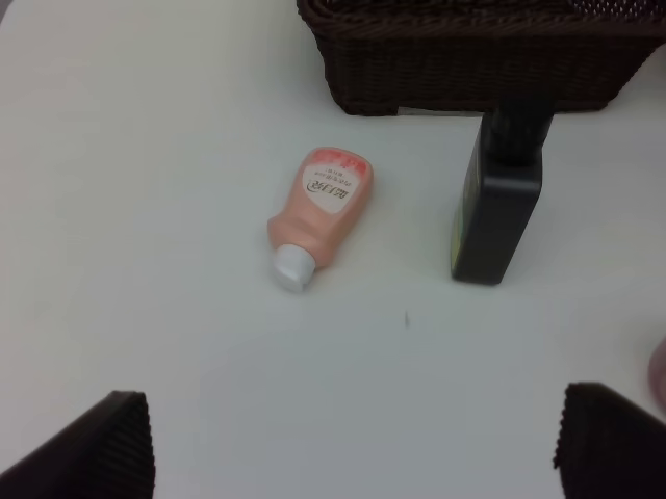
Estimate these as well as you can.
(1) Work out how far the gripper fingertips are from the dark basket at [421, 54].
Solution: 391 mm.
